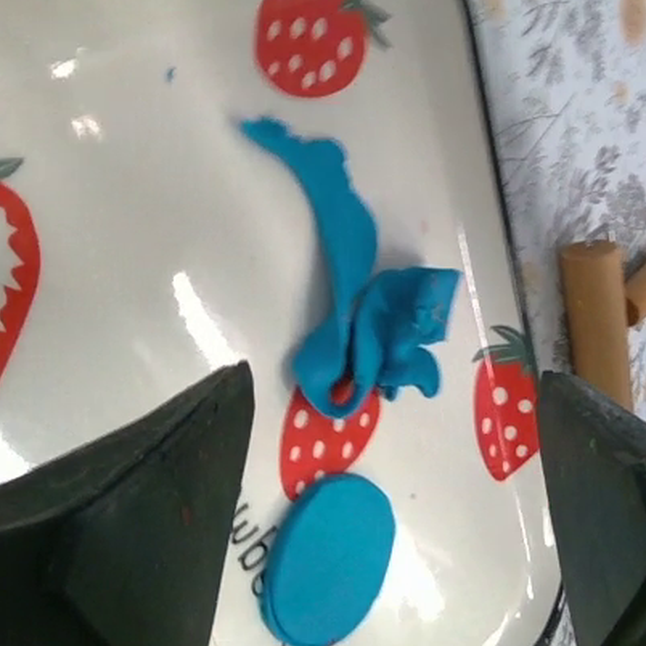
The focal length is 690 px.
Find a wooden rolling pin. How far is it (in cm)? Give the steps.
Pixel: (592, 261)
Opposite edges: (569, 329), (628, 323)
Span in pixels = sqrt((628 - 569)^2 + (329 - 323)^2) = 59 px
Real span ≈ 3.2 cm
Depth = focal length * real span / span in pixels = 690 * 3.2 / 59 = 37.4 cm
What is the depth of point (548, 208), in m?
0.36
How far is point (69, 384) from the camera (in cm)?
17.9
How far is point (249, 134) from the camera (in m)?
0.21
